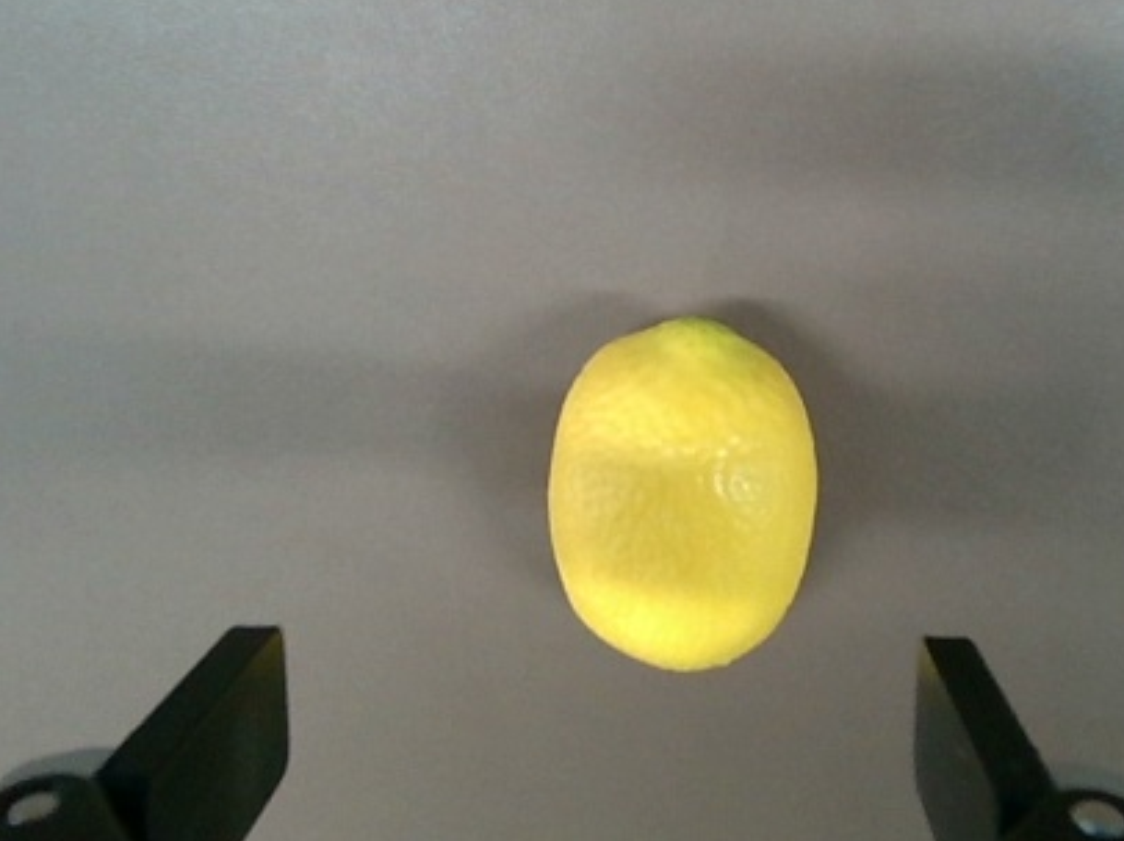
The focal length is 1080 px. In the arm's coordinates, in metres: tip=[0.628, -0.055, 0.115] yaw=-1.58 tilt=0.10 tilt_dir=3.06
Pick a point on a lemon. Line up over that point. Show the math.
Lemon: at (682, 457)
Going straight down, the gripper lands at: (624, 518)
Error right in the image ≈ 0.012 m
Error up in the image ≈ 0.013 m
Image right, in the arm's axes = (cos(yaw), sin(yaw)) = (cos(-1.58), sin(-1.58)) = (-0.009, -1.000)
Image up, in the arm's axes = (-sin(yaw), cos(yaw)) = (1.000, -0.009)
Move = error right × image right + error up × image up = 0.012 × (-0.009, -1.000) + 0.013 × (1.000, -0.009) = (0.013, -0.012) m
Target = tip + move = (0.628, -0.055) + (0.013, -0.012) = (0.641, -0.067) m
Distance to move = √(0.013² + (-0.012)²) = 0.018 m
Lined up already (within 0.02 m)? 0.018 < 0.02, so yes
